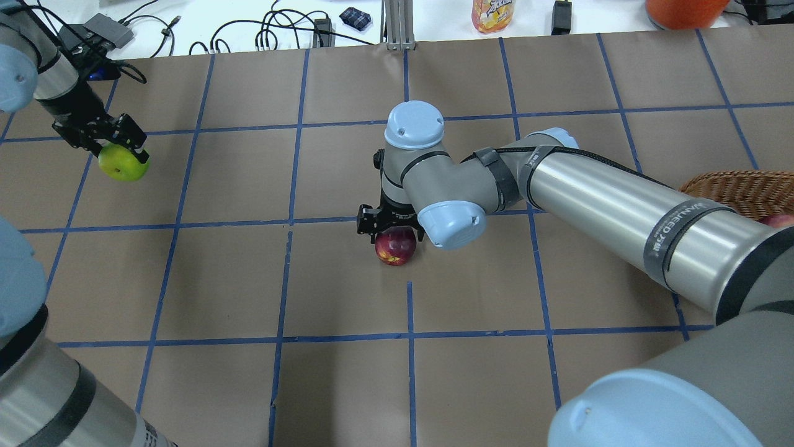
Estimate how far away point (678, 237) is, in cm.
33.4
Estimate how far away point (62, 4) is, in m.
1.328
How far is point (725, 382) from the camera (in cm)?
72.8
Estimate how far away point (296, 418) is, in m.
0.740
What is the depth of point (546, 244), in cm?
84.1
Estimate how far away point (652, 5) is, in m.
1.156
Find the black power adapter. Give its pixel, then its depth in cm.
(328, 40), 116.1 cm
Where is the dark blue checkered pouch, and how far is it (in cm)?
(359, 20), 120.9 cm
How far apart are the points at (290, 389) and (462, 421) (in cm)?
30.0
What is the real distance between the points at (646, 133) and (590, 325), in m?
0.457
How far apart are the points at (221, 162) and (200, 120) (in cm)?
13.7
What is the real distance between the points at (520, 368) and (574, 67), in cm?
70.4
